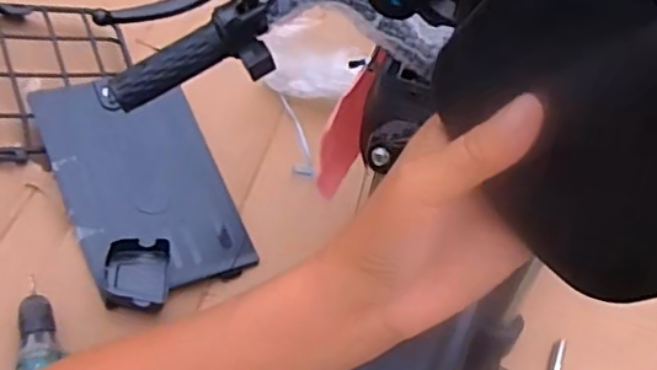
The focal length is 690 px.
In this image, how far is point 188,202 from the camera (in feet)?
3.171

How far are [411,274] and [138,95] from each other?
35.6 centimetres

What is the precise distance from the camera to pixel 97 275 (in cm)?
84.6

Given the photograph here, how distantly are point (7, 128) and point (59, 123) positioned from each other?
68 millimetres

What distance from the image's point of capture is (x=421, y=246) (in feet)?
0.994

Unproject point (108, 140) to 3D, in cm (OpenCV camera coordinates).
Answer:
(-31.1, -6.1, 97.0)

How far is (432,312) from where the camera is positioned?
320mm

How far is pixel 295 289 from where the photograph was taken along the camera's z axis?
12.63 inches

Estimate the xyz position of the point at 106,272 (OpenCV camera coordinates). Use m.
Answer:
(-0.280, 0.111, 0.852)

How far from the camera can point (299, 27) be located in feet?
3.543

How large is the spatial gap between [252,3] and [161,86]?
0.343 ft

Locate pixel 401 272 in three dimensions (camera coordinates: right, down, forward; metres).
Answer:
(0.032, 0.040, 0.310)

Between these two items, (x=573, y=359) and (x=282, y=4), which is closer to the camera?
(x=282, y=4)

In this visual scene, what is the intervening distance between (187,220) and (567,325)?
0.524 metres

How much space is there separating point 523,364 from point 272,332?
64.5 cm

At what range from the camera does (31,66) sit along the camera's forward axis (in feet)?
3.266

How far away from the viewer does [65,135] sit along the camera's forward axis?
0.947 m

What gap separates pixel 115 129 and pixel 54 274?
248mm

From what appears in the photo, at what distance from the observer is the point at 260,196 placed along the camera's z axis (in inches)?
40.18
